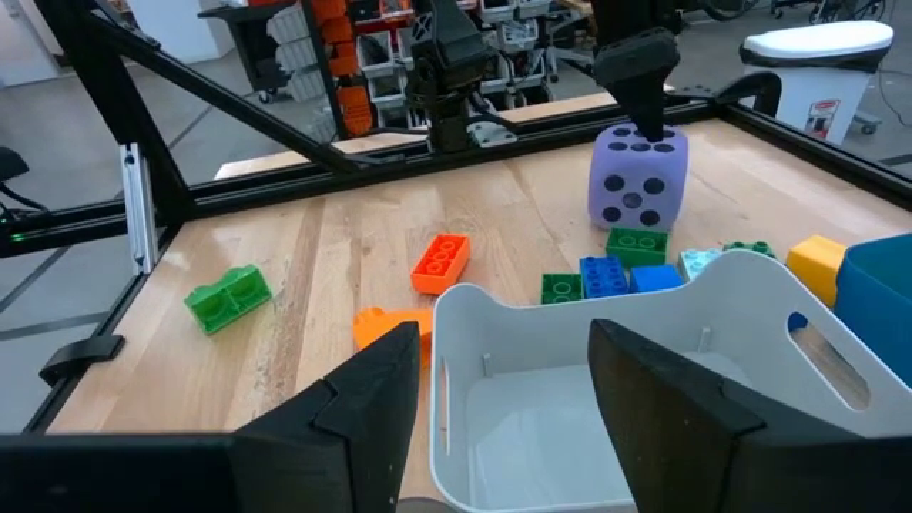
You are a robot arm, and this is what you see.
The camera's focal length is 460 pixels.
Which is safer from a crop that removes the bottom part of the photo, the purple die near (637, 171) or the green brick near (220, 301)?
The purple die
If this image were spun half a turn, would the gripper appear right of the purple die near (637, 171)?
Yes
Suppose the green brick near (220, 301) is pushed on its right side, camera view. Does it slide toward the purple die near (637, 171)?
No
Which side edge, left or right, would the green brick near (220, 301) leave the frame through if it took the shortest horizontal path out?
Left
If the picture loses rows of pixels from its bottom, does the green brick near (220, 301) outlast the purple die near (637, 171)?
No
